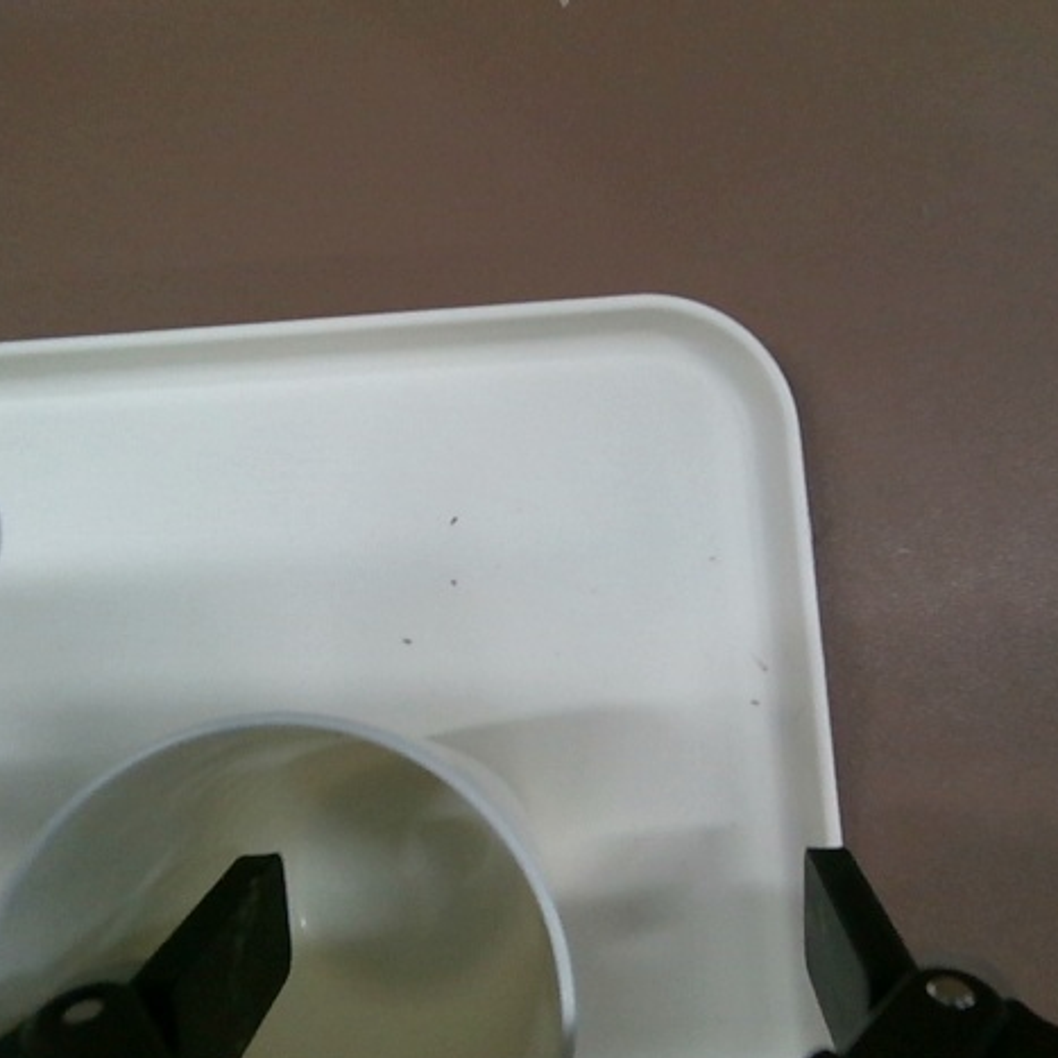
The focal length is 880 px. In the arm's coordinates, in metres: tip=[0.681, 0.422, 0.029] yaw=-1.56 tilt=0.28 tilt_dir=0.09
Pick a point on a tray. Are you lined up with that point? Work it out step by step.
Tray: pixel (735, 519)
Spot straight below the gripper: (556, 840)
Offset right in the picture ≈ 0.042 m
Offset up in the picture ≈ 0.071 m
Picture right, in the arm's axes = (cos(yaw), sin(yaw)) = (cos(-1.56), sin(-1.56)) = (0.011, -1.000)
Picture up, in the arm's axes = (-sin(yaw), cos(yaw)) = (1.000, 0.011)
Move = offset right × picture right + offset up × picture up = 0.042 × (0.011, -1.000) + 0.071 × (1.000, 0.011) = (0.071, -0.041) m
Goal = tip + move = (0.681, 0.422) + (0.071, -0.041) = (0.752, 0.381) m
Length of the move = √(0.071² + (-0.041)²) = 0.082 m
Lined up (within 0.02 m)? 0.082 ≥ 0.02, so no
